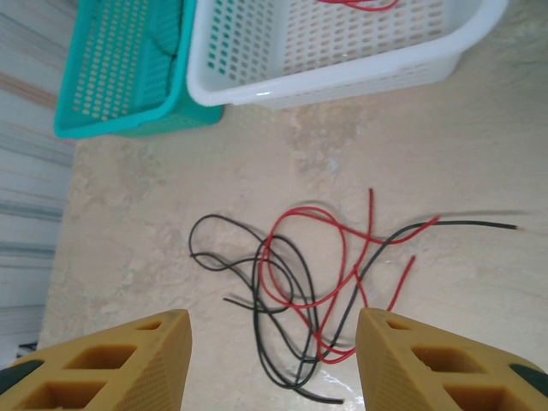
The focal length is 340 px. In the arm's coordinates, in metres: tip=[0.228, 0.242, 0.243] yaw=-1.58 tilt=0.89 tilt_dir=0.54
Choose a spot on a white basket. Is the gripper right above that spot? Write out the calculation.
White basket: pixel (271, 53)
Going straight down, the gripper lands at: (424, 303)
Gap right in the image: about -0.136 m
Gap up in the image: about 0.283 m
Image right, in the arm's axes = (cos(yaw), sin(yaw)) = (cos(-1.58), sin(-1.58)) = (-0.009, -1.000)
Image up, in the arm's axes = (-sin(yaw), cos(yaw)) = (1.000, -0.009)
Move = gap right * image right + gap up * image up = -0.136 * (-0.009, -1.000) + 0.283 * (1.000, -0.009) = (0.284, 0.133) m
Goal = tip + move = (0.228, 0.242) + (0.284, 0.133) = (0.512, 0.375) m
Length of the move = sqrt(0.284^2 + 0.133^2) = 0.314 m
Lined up (within 0.02 m)? 0.314 >= 0.02, so no
